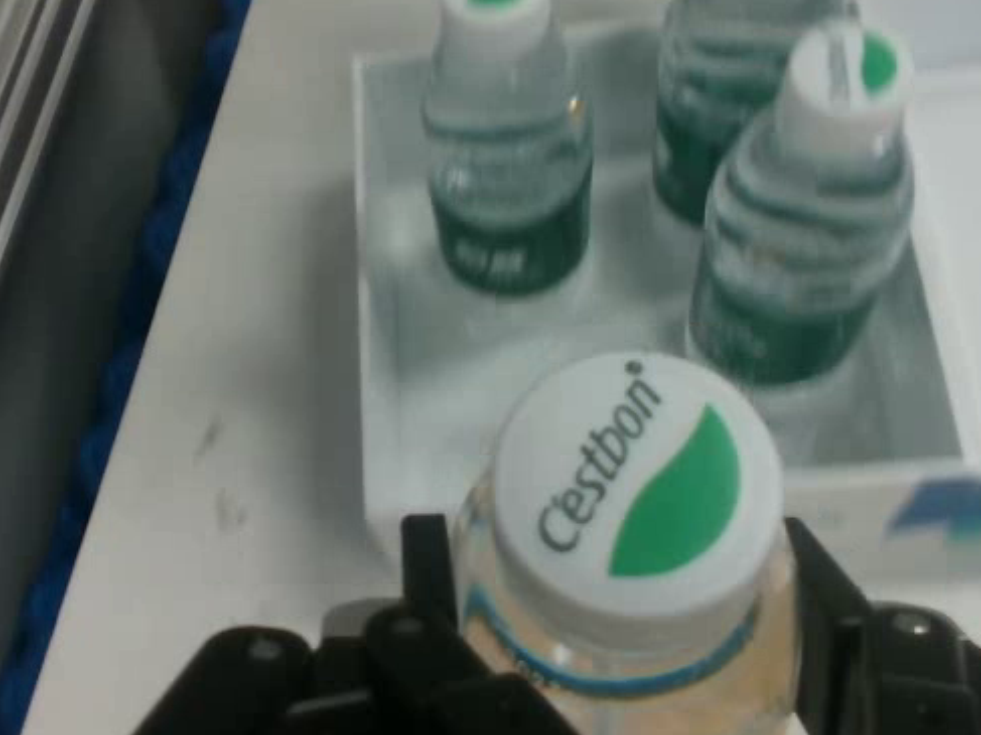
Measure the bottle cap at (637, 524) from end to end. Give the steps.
Actual span ≈ 3.5 cm
Edges: (637, 353), (637, 649)
Apparent span = 649 − 353 = 296 px
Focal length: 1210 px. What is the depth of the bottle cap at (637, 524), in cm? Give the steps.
Depth = focal length × actual span ÷ apparent span = 1210 × 3.5 ÷ 296 = 14.3 cm
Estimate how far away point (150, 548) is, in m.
0.503
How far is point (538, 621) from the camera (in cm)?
14.5
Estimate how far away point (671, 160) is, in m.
0.458
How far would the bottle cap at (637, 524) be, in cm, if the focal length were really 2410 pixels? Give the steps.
Depth = focal length × actual span ÷ apparent span = 2410 × 3.5 ÷ 296 = 28.5 cm
